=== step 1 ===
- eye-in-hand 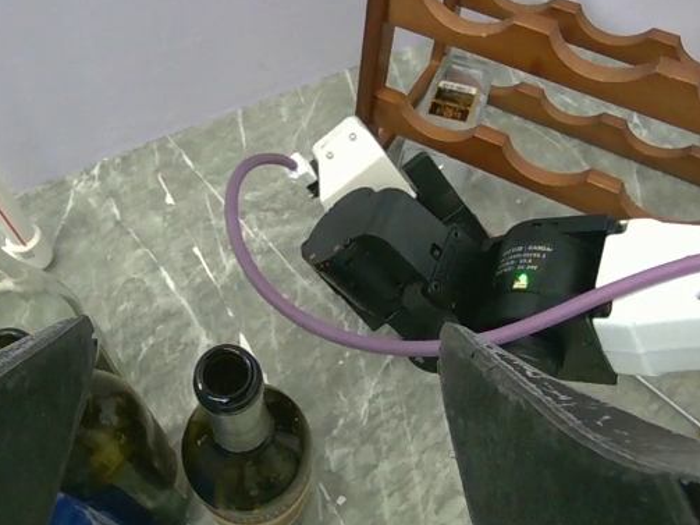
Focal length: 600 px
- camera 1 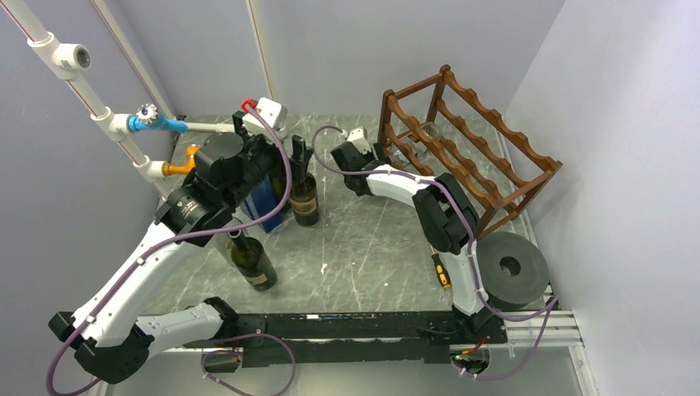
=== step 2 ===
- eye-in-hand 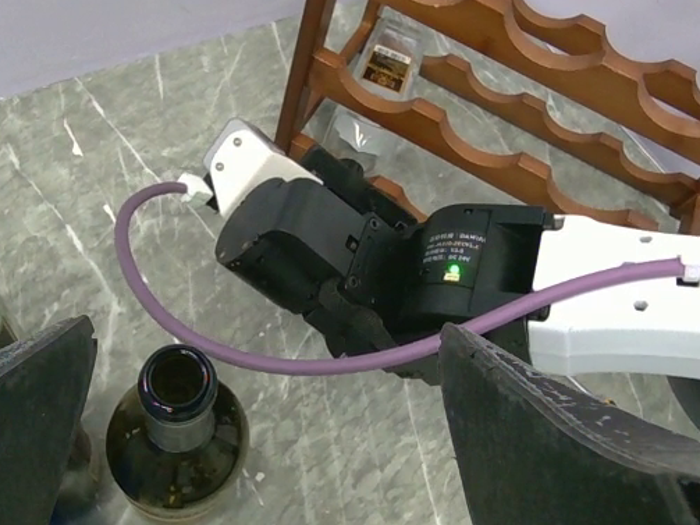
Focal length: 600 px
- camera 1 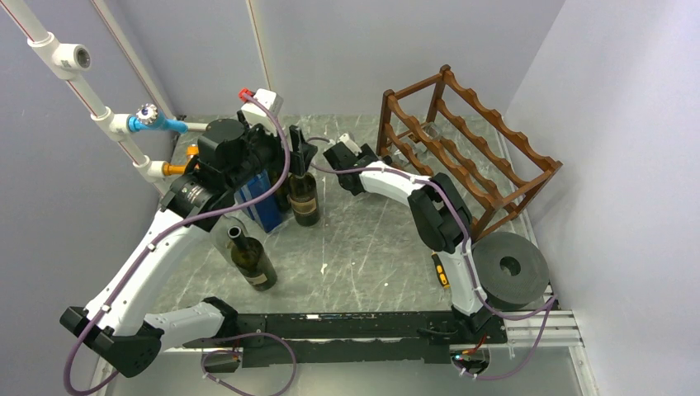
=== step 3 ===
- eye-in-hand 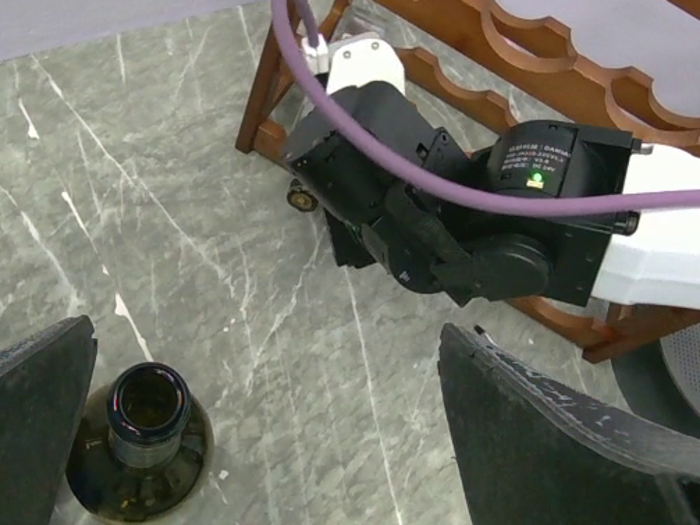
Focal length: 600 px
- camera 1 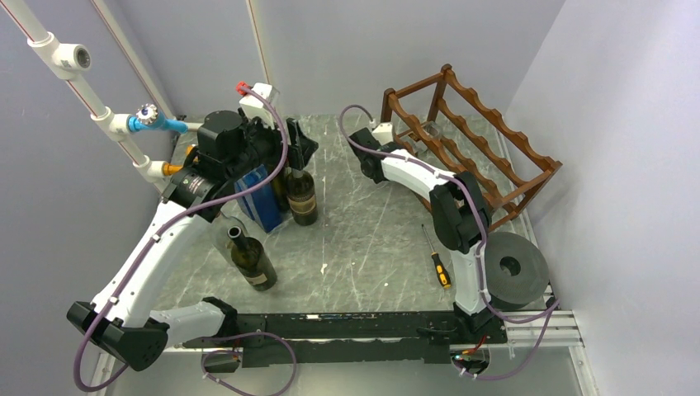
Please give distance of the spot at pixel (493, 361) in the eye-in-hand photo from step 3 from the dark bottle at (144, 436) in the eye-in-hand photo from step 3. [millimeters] 135
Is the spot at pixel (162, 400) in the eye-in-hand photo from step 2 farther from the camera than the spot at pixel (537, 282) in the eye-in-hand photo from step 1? No.
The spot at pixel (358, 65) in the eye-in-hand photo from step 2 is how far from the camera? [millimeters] 597
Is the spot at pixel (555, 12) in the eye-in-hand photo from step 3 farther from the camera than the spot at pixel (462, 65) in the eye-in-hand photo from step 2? Yes.
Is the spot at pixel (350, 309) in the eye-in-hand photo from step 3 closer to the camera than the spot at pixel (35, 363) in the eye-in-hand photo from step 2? No.
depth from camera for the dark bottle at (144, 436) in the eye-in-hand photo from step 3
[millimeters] 200
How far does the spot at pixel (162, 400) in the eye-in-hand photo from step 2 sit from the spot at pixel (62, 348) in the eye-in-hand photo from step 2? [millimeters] 92
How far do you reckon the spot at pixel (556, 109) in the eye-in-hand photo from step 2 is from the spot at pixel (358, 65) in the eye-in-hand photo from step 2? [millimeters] 297
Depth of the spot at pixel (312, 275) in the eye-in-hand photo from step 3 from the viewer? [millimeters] 573
